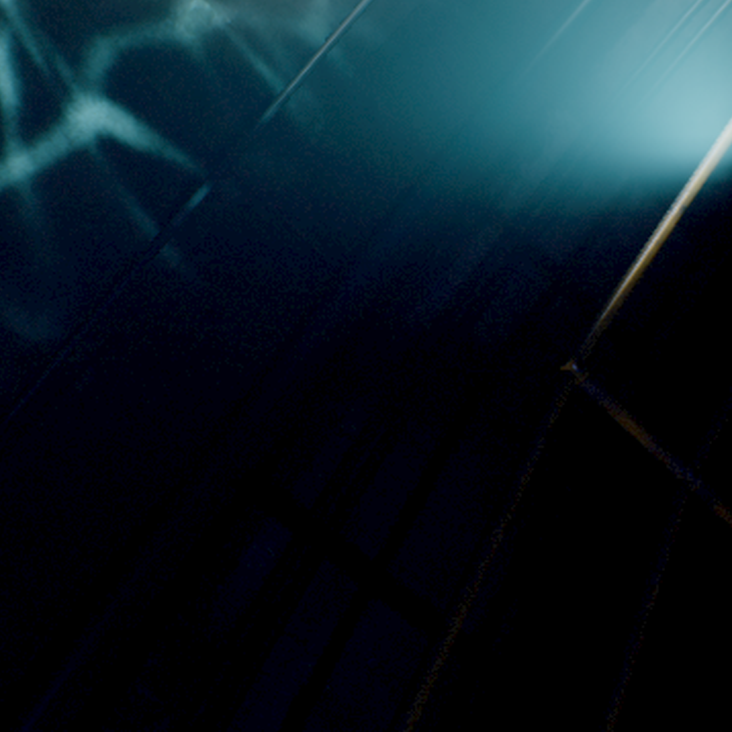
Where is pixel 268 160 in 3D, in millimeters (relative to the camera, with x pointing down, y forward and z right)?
(-927, 2807, -429)

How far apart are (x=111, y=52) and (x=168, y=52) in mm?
223

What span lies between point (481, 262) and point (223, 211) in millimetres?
1283

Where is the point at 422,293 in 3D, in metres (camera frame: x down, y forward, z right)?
(-0.38, 3.19, 0.28)

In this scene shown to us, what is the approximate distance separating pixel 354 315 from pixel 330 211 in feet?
1.64

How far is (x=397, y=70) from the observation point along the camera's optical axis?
2.96m

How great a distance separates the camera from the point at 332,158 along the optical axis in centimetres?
293

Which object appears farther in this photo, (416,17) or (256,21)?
(416,17)

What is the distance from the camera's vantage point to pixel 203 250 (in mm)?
2700

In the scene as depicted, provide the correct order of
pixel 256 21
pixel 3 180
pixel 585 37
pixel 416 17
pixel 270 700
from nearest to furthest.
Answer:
pixel 3 180 → pixel 256 21 → pixel 270 700 → pixel 416 17 → pixel 585 37

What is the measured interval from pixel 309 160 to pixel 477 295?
108 centimetres

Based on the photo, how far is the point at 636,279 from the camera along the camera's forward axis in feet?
6.14

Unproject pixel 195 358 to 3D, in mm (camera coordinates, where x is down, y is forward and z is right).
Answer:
(-53, 2691, -684)

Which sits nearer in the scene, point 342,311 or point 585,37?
point 342,311

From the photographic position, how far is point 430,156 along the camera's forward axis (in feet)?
10.2

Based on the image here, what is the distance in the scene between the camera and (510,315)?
132 inches

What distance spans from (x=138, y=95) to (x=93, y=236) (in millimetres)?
575

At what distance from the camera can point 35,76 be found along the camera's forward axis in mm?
2135

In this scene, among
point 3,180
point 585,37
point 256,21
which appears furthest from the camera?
point 585,37

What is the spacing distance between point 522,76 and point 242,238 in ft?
5.30

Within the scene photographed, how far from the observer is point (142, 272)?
2561 millimetres

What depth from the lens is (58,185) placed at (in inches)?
90.5

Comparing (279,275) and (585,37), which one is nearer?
(279,275)
